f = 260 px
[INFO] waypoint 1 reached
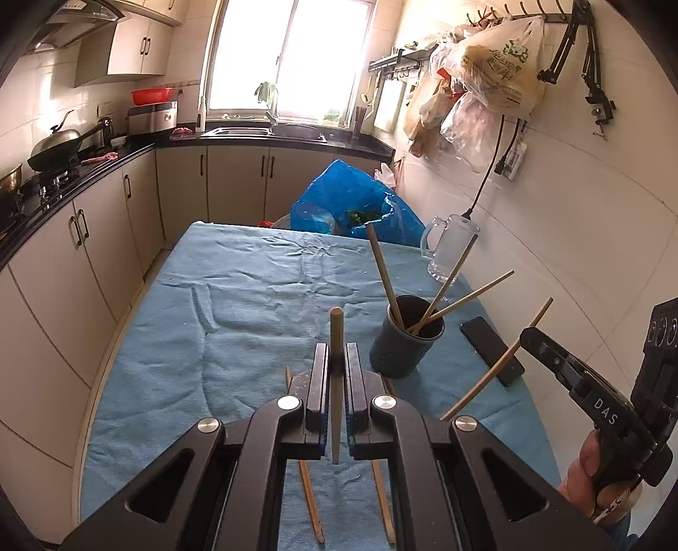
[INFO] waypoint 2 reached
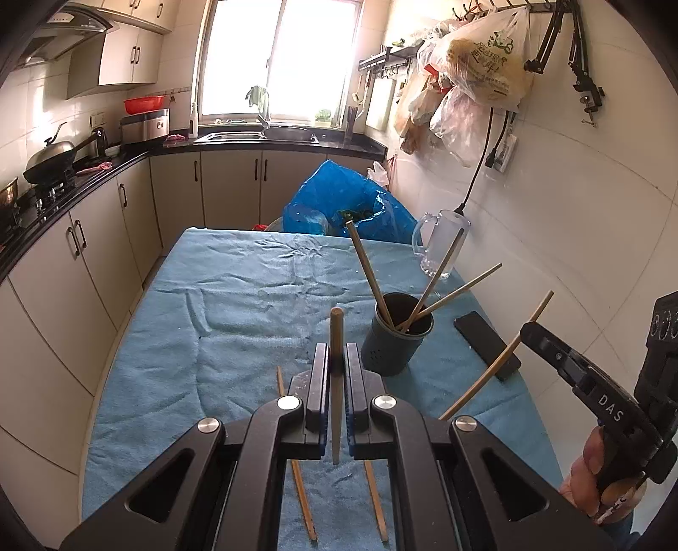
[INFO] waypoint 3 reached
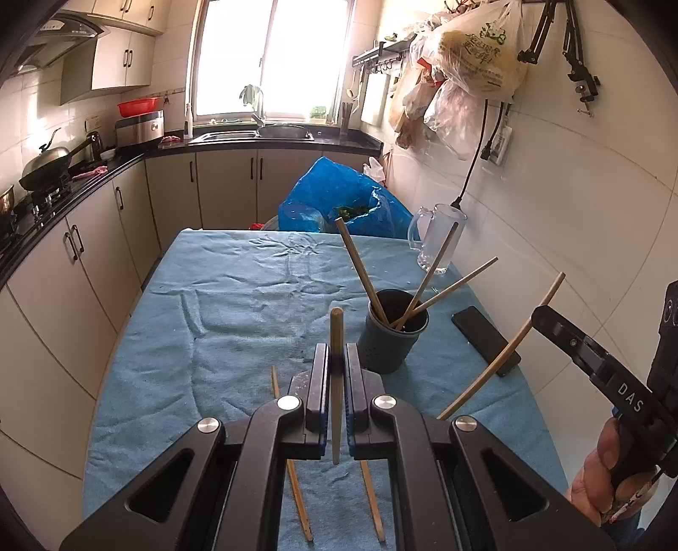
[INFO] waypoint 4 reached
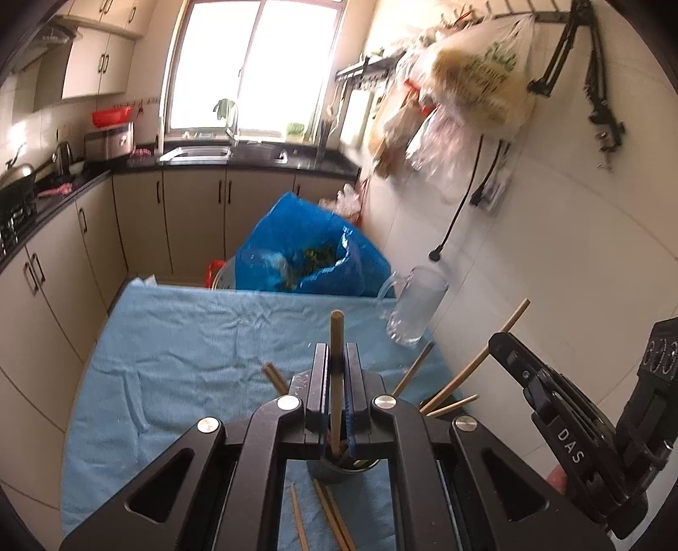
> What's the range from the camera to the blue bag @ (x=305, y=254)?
About 0.837 m
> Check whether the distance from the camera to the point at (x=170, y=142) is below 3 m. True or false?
True
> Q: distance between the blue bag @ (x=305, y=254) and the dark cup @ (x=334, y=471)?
About 0.683 m
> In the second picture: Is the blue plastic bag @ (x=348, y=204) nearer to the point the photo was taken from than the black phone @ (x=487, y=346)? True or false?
False
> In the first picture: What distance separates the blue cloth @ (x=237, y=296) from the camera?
About 0.424 m
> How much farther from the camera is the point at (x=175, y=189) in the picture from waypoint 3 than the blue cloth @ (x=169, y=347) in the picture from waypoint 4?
0.907 m
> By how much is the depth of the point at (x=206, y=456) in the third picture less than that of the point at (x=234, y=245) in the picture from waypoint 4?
1.379 m
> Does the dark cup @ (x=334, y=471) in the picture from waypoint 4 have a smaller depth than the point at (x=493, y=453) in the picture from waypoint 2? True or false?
False
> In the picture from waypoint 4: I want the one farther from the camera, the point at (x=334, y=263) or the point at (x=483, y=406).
The point at (x=334, y=263)
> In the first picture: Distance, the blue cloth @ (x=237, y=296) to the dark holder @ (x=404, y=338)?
About 0.282 m
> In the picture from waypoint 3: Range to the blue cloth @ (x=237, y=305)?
About 0.423 m
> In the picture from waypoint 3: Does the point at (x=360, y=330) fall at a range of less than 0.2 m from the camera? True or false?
False
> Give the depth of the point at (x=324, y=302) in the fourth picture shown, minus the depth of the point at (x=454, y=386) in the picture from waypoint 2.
0.213 m
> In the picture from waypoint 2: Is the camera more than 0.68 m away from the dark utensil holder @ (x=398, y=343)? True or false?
False
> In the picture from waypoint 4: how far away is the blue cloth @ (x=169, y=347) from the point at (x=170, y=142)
About 1.708 m
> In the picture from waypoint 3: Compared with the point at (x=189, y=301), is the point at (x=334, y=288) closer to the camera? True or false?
False
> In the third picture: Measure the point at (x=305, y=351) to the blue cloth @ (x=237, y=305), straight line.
About 0.146 m
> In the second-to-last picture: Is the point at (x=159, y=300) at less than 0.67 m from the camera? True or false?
True
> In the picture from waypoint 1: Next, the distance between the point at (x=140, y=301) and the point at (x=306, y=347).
About 1.384 m
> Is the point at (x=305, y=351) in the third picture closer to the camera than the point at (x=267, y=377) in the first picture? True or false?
False
